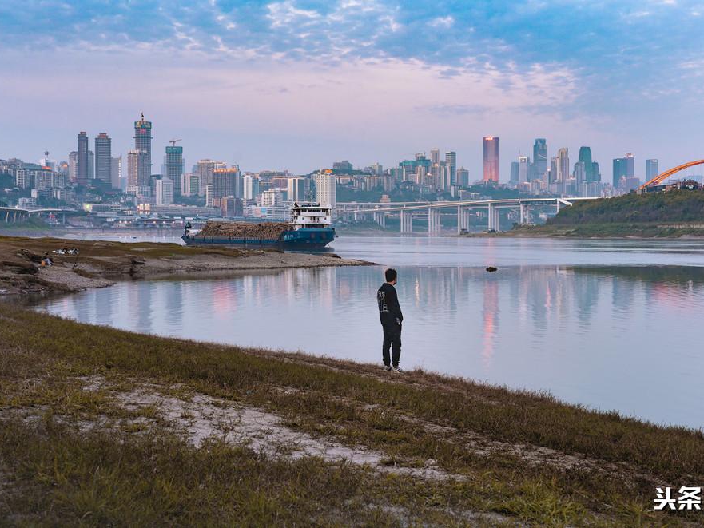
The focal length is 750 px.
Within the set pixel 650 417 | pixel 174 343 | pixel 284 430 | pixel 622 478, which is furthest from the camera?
pixel 174 343

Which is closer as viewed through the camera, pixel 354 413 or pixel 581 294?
pixel 354 413

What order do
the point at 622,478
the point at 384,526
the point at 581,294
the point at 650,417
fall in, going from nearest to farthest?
1. the point at 384,526
2. the point at 622,478
3. the point at 650,417
4. the point at 581,294

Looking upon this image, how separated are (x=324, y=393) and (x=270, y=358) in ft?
17.5

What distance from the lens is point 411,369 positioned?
67.6 ft

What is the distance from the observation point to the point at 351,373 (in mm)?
16019

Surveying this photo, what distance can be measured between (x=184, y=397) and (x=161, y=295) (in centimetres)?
3403

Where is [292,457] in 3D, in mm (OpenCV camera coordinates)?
(-699, 2259, 8766)

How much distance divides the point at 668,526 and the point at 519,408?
5678 mm

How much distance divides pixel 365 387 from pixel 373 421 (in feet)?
9.21

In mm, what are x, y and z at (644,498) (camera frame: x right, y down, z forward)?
(3120, 2498, 7929)

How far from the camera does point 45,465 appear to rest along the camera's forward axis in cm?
730

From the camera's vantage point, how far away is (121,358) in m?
15.2

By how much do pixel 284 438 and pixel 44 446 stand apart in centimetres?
299

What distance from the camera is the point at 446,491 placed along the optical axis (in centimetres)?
767

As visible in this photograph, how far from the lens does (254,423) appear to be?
10484 mm

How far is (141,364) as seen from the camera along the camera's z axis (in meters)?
14.8

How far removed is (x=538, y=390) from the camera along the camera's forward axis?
62.2 feet

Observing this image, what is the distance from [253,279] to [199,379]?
47.9 m

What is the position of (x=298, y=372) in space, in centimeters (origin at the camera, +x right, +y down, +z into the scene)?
(-106, 217, 1495)

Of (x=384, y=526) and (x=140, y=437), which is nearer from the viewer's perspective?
(x=384, y=526)

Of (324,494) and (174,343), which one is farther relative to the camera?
(174,343)

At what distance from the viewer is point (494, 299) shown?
4570 centimetres
